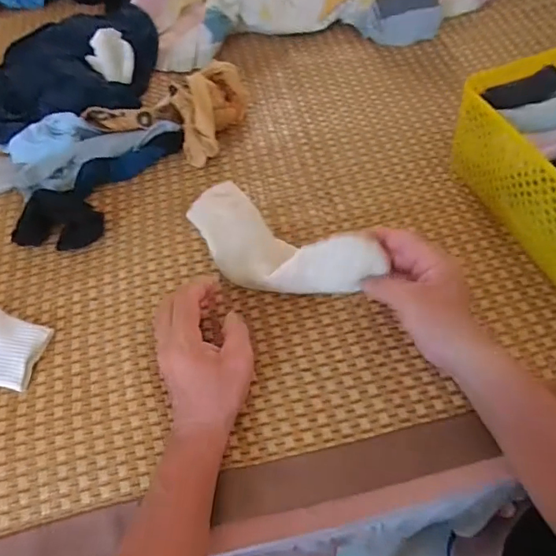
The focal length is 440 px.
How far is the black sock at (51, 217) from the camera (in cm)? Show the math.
Edges: (13, 230), (104, 230)
Physical size ≈ 11.7 cm
Size in pixels = 104 - 13 = 91 px
Depth = focal length · physical size / size in pixels = 440 · 11.7 / 91 = 56.6 cm
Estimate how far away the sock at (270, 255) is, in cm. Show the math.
Edges: (197, 199), (385, 274)
Physical size ≈ 22.2 cm
Size in pixels = √((385 - 197)² + (274 - 199)²) = 202 px
Depth = focal length · physical size / size in pixels = 440 · 22.2 / 202 = 48.4 cm
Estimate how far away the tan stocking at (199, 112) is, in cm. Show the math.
Edges: (159, 113), (234, 65)
Physical size ≈ 12.8 cm
Size in pixels = √((234 - 159)² + (113 - 65)²) = 89 px
Depth = focal length · physical size / size in pixels = 440 · 12.8 / 89 = 63.3 cm
